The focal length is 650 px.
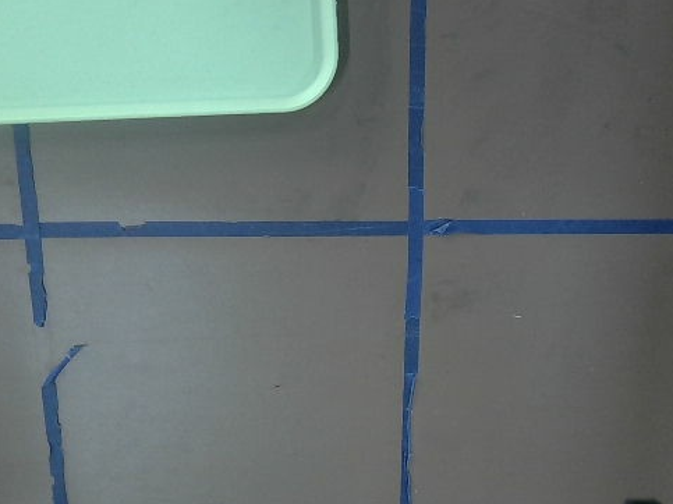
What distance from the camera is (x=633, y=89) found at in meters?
0.41

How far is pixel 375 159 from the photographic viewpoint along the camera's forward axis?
1.357ft

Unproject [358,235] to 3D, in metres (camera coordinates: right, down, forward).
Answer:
(0.015, -0.010, 0.422)

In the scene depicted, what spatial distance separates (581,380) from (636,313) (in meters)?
0.06

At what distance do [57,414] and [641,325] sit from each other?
40.4cm

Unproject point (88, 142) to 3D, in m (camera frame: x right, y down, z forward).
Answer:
(-0.151, -0.067, 0.409)

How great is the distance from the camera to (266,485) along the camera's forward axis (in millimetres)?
453

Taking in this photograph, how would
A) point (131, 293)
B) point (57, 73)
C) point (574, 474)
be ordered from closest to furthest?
point (57, 73)
point (131, 293)
point (574, 474)

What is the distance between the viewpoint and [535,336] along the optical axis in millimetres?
437

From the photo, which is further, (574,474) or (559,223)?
(574,474)

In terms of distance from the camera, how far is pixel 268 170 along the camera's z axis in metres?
0.41

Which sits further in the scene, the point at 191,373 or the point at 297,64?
the point at 191,373

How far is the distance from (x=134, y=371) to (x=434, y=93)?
0.873 feet

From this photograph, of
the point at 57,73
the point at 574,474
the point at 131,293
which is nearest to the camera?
the point at 57,73

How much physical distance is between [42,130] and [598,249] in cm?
36.2

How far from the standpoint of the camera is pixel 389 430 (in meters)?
0.45

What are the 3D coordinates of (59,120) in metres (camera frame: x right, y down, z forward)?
(-0.164, -0.078, 0.397)

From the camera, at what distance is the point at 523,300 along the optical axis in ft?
1.42

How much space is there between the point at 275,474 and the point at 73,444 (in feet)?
0.45

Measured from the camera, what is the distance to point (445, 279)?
429 millimetres

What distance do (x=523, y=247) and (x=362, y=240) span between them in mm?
107

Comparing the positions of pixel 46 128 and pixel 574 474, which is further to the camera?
pixel 574 474

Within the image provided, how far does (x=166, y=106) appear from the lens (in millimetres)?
398
